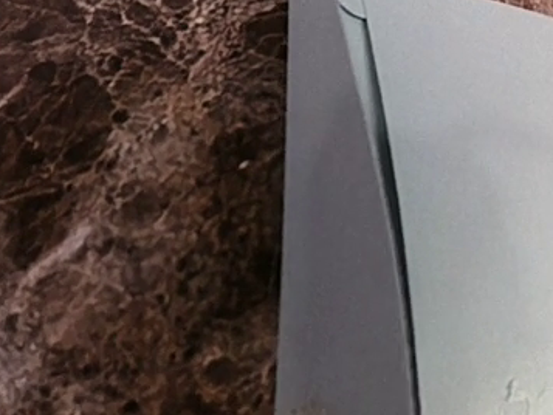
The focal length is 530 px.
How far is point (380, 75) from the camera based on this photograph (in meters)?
0.119

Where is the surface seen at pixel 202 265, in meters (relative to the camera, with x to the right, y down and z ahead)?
(-0.015, 0.012, 0.104)

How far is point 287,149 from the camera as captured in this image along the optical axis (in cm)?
11.2

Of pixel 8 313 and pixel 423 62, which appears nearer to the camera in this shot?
pixel 8 313

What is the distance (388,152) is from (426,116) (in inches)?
0.58

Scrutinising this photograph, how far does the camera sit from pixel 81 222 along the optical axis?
101mm

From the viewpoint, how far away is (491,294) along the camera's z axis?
0.372 ft

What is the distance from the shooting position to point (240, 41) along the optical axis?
11.7 centimetres

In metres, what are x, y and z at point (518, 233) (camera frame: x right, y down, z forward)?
(0.058, 0.006, 0.118)

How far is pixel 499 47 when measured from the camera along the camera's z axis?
13.1cm

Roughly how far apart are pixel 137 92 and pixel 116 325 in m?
0.049

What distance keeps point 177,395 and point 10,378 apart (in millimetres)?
34

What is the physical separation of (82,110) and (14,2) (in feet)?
0.113

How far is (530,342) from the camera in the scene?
11.3 cm

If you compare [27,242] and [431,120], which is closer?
[27,242]

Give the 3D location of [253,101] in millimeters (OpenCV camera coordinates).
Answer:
(-5, -23, 115)

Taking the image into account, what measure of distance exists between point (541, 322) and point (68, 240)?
0.354ft

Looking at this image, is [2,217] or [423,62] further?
[423,62]

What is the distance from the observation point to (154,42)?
0.370 feet

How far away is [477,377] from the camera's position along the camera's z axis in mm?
108
